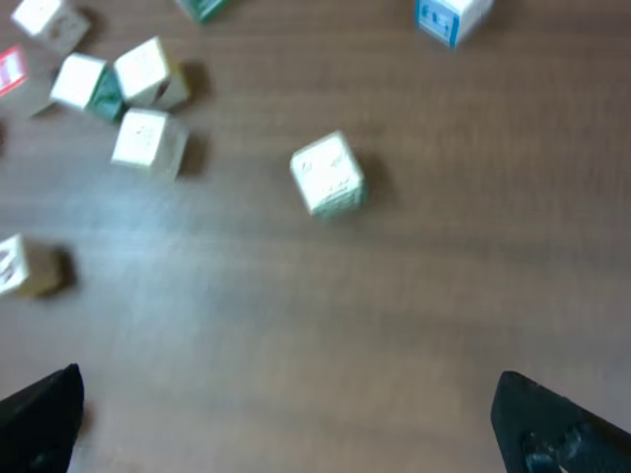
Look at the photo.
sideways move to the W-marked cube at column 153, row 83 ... left 8.3 centimetres
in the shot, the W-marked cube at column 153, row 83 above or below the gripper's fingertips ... above
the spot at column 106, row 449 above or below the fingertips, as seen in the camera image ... below
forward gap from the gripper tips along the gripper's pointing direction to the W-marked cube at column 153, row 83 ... 20.0 centimetres
